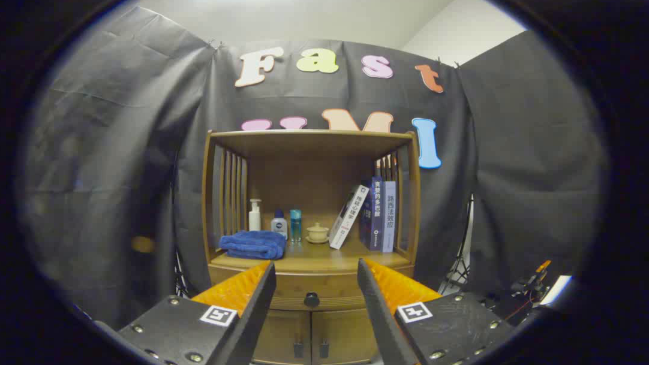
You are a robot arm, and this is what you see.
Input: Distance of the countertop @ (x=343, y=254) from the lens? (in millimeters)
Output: ~561 mm.
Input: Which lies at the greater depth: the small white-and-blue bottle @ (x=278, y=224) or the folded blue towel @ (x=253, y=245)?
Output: The small white-and-blue bottle.
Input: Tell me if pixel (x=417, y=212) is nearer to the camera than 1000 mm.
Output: Yes.
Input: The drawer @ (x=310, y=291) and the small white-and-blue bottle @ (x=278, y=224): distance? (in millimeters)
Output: ~355 mm.
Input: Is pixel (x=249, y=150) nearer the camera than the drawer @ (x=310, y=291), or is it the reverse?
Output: The drawer @ (x=310, y=291).
